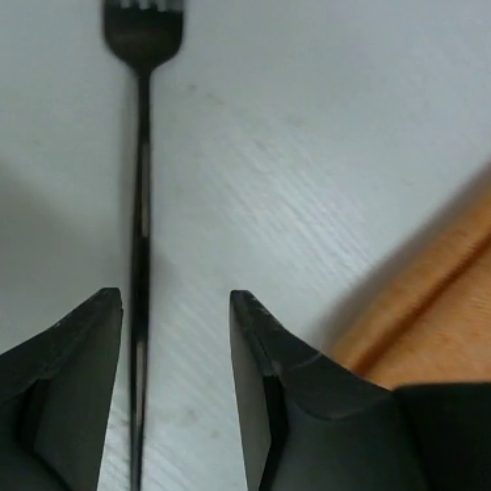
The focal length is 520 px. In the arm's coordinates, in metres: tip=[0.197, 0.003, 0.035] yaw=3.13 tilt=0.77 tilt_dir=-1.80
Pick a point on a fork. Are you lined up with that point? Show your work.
Fork: at (142, 34)
Spot straight below the gripper: (167, 275)
Error right in the picture ≈ -0.007 m
Error up in the picture ≈ 0.081 m
Picture right, in the arm's axes = (cos(yaw), sin(yaw)) = (cos(3.13), sin(3.13)) = (-1.000, 0.012)
Picture up, in the arm's axes = (-sin(yaw), cos(yaw)) = (-0.012, -1.000)
Move = error right * picture right + error up * picture up = -0.007 * (-1.000, 0.012) + 0.081 * (-0.012, -1.000) = (0.006, -0.081) m
Goal = tip + move = (0.197, 0.003) + (0.006, -0.081) = (0.203, -0.078) m
Length of the move = sqrt(0.006^2 + (-0.081)^2) = 0.081 m
Lined up (within 0.02 m)? 0.081 >= 0.02, so no
